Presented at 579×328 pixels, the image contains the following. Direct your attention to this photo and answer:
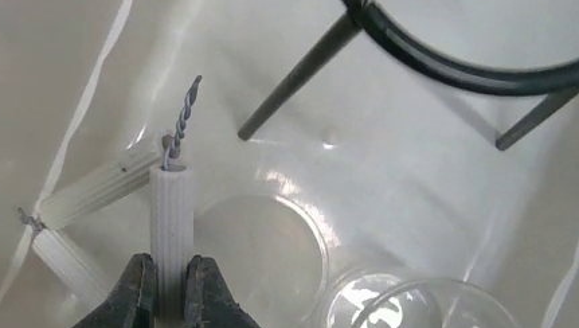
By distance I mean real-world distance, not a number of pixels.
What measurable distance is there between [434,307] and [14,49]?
185mm

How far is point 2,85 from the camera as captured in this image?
0.144 m

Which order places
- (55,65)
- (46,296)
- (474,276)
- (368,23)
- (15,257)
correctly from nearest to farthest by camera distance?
(368,23)
(55,65)
(15,257)
(46,296)
(474,276)

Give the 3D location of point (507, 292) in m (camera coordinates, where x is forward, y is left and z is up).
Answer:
(0.236, -0.083, -0.050)

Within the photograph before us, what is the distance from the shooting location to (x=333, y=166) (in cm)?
24.6

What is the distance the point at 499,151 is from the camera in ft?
0.827

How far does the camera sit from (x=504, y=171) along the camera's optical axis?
0.825ft

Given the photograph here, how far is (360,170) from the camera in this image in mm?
247

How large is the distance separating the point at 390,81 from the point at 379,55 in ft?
0.038

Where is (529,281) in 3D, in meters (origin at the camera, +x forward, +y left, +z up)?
(0.231, -0.089, -0.045)

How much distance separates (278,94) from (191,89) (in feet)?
0.202

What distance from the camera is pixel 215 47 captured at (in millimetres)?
245

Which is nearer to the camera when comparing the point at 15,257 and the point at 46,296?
the point at 15,257

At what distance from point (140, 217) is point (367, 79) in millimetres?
110

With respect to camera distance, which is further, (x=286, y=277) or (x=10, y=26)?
(x=286, y=277)

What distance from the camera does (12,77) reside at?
14.9 cm

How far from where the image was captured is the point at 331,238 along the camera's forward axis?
0.799ft

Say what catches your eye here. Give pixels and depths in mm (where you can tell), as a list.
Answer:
- triangle (169, 214): 131 mm
- clear glass dish (426, 319)
- black ring stand (509, 85)
